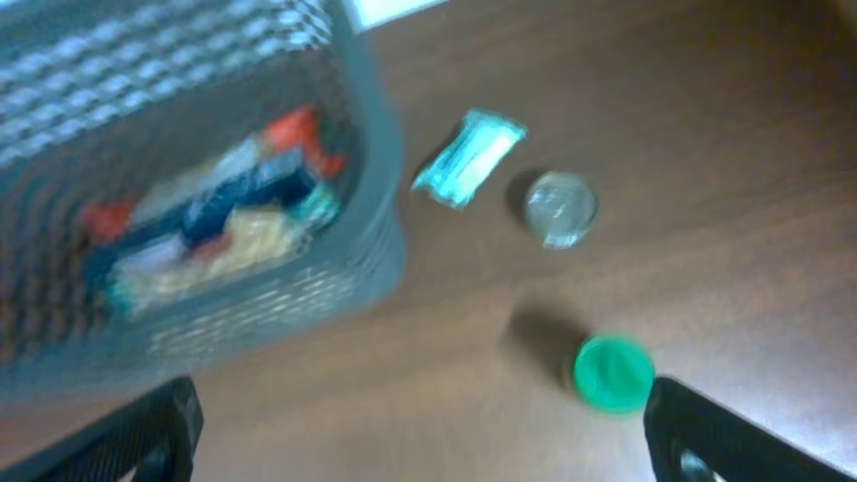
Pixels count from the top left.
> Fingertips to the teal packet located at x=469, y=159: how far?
16.6in
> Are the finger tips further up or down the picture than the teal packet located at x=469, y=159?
down
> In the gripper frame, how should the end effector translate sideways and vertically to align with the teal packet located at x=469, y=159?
right: 1.9in, down: 2.0in
